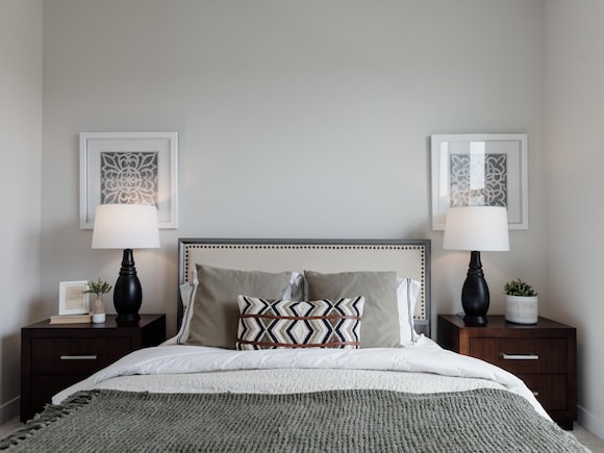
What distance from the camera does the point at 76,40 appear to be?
10.7 ft

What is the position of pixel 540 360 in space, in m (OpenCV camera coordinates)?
(1.38, 0.77, 2.69)

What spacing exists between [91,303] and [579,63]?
11.3 ft

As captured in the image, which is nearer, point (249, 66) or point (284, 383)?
point (284, 383)

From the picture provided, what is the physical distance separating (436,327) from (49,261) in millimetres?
2695

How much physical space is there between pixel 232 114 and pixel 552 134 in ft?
7.05

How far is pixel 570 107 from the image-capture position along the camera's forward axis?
291cm

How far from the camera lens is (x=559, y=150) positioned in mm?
3027

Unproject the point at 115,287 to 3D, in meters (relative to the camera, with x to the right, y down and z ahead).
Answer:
(-1.18, 0.39, 2.95)

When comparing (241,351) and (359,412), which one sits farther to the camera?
(241,351)

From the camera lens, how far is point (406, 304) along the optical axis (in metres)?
2.77

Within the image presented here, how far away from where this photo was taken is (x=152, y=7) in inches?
128

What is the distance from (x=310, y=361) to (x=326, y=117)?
1774mm

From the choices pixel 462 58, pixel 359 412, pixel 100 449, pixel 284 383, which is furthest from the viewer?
pixel 462 58

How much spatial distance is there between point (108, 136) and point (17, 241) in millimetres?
895

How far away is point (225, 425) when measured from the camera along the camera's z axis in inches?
54.0

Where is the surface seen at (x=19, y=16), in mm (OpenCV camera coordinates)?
(-1838, -1368, 3033)

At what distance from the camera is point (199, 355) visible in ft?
7.05

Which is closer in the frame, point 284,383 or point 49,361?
point 284,383

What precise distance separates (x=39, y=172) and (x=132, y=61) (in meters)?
1.00

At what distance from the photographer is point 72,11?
128 inches

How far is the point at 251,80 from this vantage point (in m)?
3.22

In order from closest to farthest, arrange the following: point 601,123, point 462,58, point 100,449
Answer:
point 100,449 < point 601,123 < point 462,58
